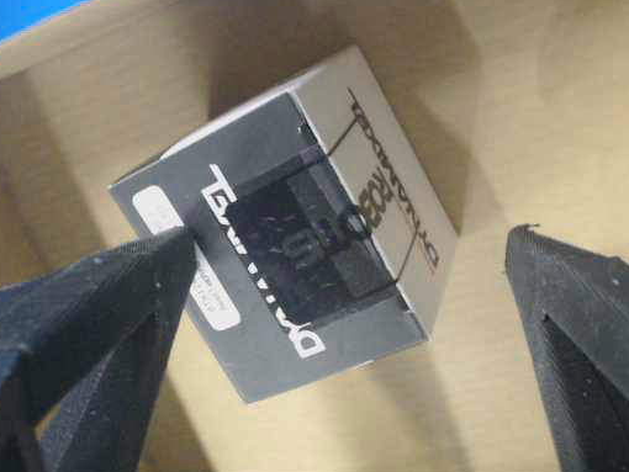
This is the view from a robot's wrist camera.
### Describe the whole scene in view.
A small dark grey and white carton printed with the word DYNAMIXEL sits on a tan surface that looks like the inside of a cardboard container. Two dark, ridged gripper fingers reach in from the left and right edges, on either side of the carton. A bit of bright blue shows in the top left corner.

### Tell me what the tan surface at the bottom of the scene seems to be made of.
Cardboard, by the look of it.

### So how far is the spot at (x=517, y=154) from the spot at (x=175, y=404) (m)? Number only.
0.128

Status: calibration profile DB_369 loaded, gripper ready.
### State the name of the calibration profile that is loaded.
The loaded calibration profile is DB_369.

### Which one's further back, the spot at (x=597, y=317) or the box located at (x=294, y=224)?
box located at (x=294, y=224)

### Could you work out the distance between the box located at (x=294, y=224) and the spot at (x=481, y=189) (m)? Number only.
0.064

### need distance the spot at (x=498, y=282) to the spot at (x=533, y=139)
Report lengths in m. Number only.
0.039

